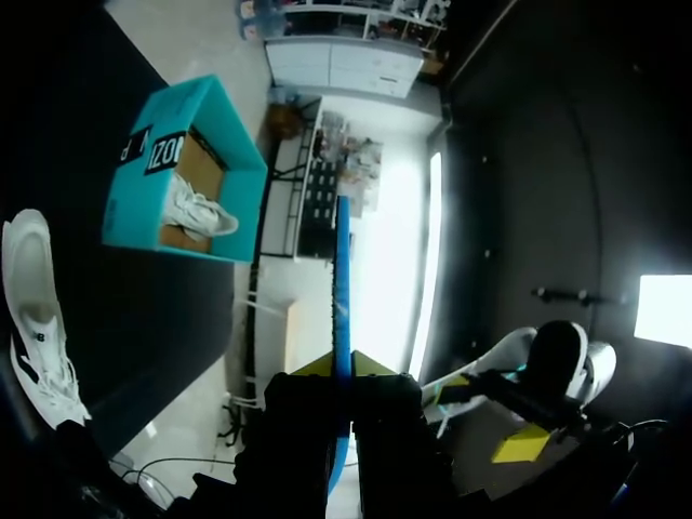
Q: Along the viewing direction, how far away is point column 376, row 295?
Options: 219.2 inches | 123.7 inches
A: 123.7 inches
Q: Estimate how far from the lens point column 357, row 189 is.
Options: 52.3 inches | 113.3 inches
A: 113.3 inches
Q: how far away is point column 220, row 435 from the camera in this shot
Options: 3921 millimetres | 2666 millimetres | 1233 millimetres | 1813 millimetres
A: 1813 millimetres
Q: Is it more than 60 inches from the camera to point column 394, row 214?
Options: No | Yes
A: Yes
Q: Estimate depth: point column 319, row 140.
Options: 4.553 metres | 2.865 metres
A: 2.865 metres
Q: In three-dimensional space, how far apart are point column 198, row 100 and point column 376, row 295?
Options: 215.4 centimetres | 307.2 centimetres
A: 307.2 centimetres
